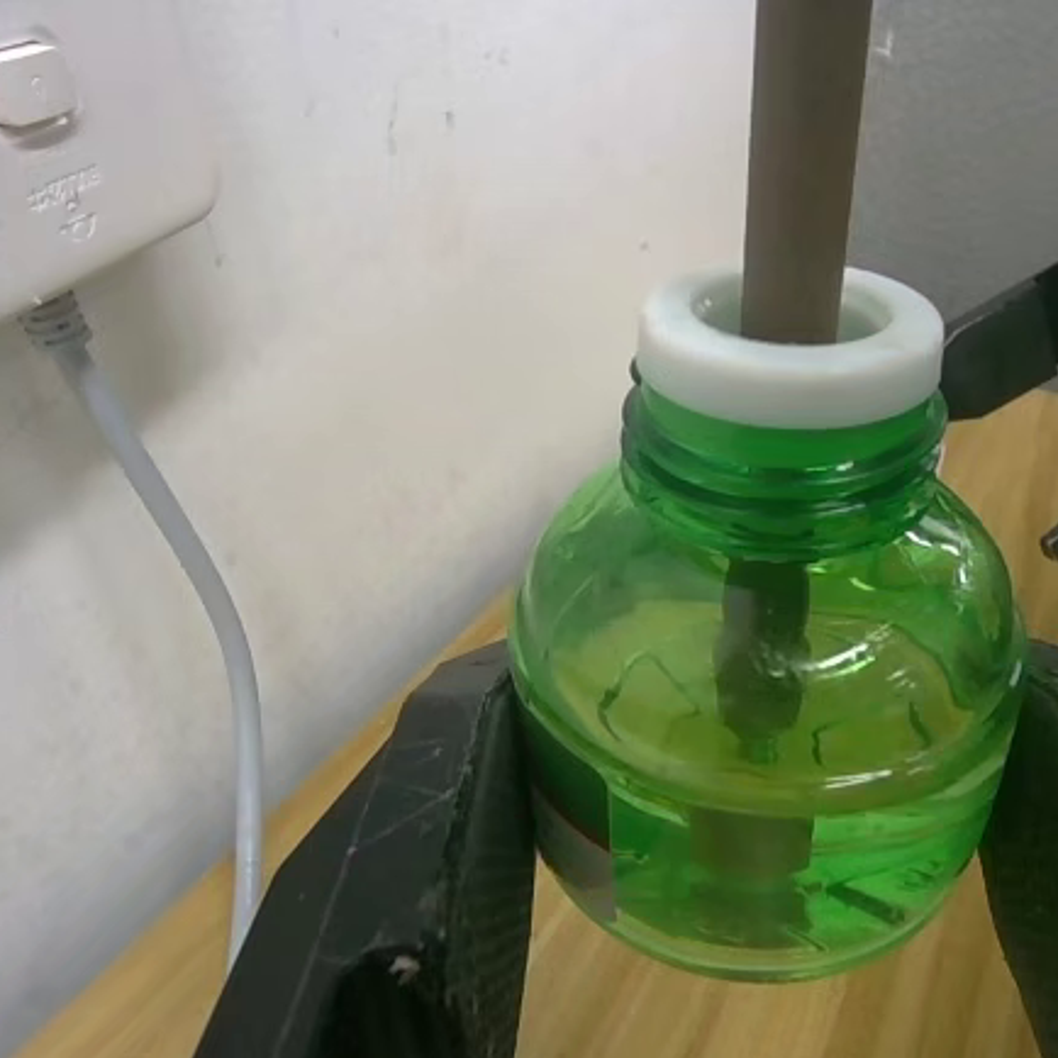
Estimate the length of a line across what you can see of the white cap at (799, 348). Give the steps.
True size ≈ 2.1 cm
Endpoints: (639, 348), (942, 348)
Size in the image = 942 - 639 = 303 px
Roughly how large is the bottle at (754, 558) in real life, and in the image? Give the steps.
True size ≈ 5.9 cm
Endpoints: (712, 273), (816, 975)
Size in the image = sqrt((816 - 712)^2 + (975 - 273)^2) = 710 px
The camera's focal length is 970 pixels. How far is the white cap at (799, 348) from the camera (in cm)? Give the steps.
Distance = focal length * true size / size in the image = 970 * 2.1 / 303 = 6.7 cm
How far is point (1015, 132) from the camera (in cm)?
65.7
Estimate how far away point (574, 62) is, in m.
0.370
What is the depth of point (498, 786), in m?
0.076
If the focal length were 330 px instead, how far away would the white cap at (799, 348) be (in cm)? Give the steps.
Distance = focal length * true size / size in the image = 330 * 2.1 / 303 = 2.3 cm
